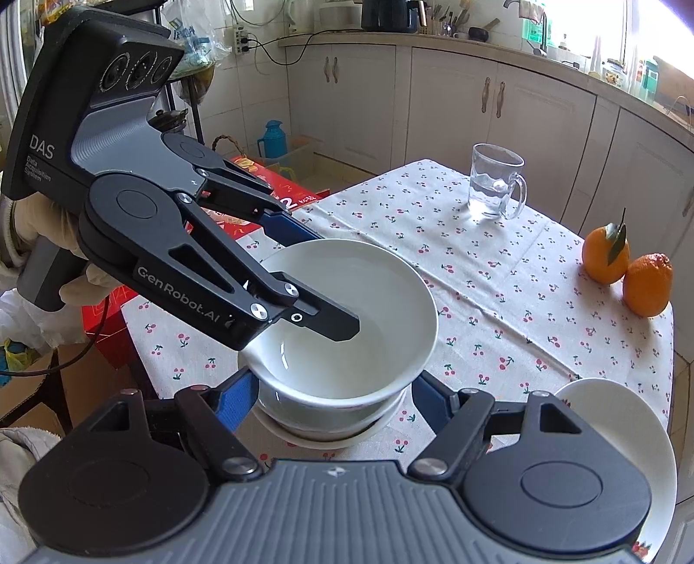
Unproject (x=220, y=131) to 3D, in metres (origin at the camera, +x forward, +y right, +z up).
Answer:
(1.498, -0.626, 0.900)

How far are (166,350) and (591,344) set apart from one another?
0.453 metres

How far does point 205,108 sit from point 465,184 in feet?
4.840

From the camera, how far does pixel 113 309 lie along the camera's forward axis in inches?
13.90

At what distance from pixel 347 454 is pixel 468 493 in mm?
191

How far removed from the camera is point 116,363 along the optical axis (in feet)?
1.264

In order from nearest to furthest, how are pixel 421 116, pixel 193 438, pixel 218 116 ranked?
pixel 193 438 < pixel 421 116 < pixel 218 116

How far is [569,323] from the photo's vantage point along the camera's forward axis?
300mm

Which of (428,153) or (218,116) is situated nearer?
(428,153)

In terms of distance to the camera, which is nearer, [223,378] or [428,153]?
[223,378]

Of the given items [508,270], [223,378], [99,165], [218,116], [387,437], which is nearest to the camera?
[99,165]

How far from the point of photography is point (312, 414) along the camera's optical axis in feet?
0.503

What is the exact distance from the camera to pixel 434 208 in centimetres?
45.8

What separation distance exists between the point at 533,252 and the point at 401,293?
1.076ft

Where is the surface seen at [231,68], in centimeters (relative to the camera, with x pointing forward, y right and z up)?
(131.2, -54.9, 120.2)

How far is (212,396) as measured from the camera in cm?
9.7

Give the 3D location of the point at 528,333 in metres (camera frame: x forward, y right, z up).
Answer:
(0.293, 0.200, -0.037)

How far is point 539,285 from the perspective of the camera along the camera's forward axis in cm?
34.2

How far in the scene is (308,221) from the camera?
0.429 m

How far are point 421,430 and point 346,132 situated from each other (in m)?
1.612

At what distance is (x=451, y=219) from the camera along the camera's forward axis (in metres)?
0.437

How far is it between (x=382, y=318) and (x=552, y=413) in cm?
11.2

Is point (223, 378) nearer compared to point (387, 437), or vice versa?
point (387, 437)
